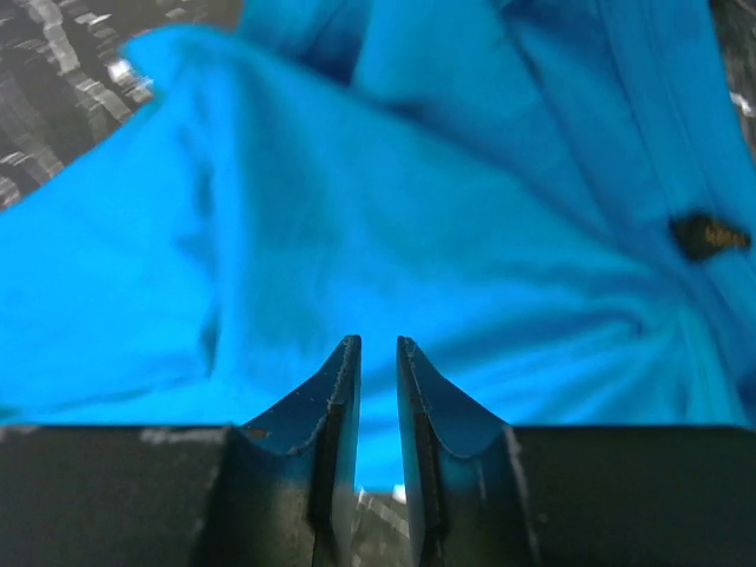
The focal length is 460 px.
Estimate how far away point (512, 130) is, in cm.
14.6
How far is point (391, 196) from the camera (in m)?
0.17
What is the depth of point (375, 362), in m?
0.20
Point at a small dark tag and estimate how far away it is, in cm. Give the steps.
Pixel: (709, 236)
Edge pixels: (703, 211), (716, 253)
Size in the image = √((716 - 703)² + (253 - 211)²) = 44 px
Real size ≈ 1.3 cm
Distance = focal length · real size / size in the image = 460 · 1.3 / 44 = 13.6 cm
